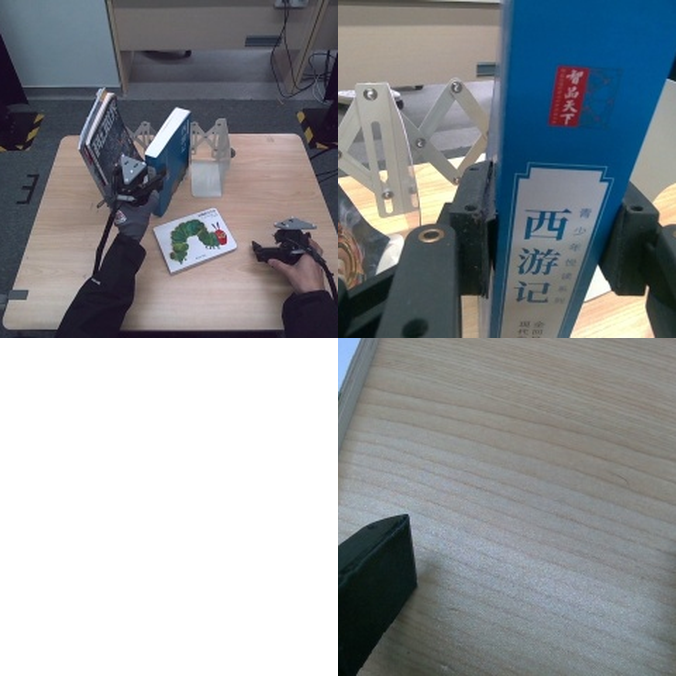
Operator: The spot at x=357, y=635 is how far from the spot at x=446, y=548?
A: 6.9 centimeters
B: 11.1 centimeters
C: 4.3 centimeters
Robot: C: 4.3 centimeters
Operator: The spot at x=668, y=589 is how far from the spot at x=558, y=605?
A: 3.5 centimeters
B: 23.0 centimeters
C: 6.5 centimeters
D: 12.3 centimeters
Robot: A: 3.5 centimeters
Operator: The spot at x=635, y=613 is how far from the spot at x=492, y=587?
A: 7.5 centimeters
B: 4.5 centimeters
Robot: B: 4.5 centimeters
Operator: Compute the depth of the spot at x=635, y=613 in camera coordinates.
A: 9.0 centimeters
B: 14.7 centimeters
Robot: A: 9.0 centimeters
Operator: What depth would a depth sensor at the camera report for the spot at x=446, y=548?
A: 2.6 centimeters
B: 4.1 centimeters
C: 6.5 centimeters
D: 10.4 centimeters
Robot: D: 10.4 centimeters
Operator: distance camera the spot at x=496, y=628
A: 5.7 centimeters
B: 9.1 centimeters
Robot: B: 9.1 centimeters
